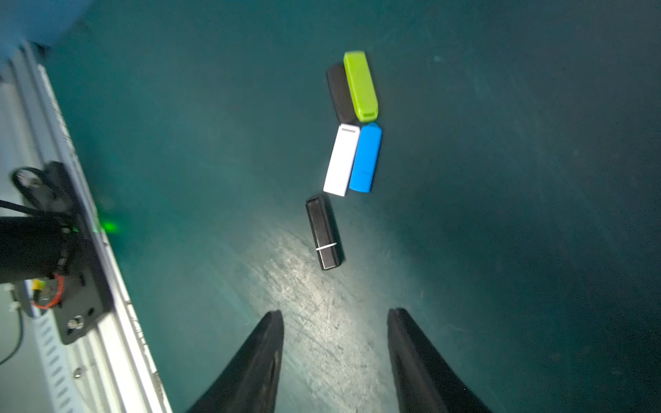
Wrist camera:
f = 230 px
Query: Quick check: fingertips to the thin black drive seen at column 327, row 247, along the approach axis, how far?
Result: 9.0 cm.
Query: How big is the sideways gap from the hand to the thin black drive seen at column 327, row 247, and which way?
Result: 0.3 cm to the left.
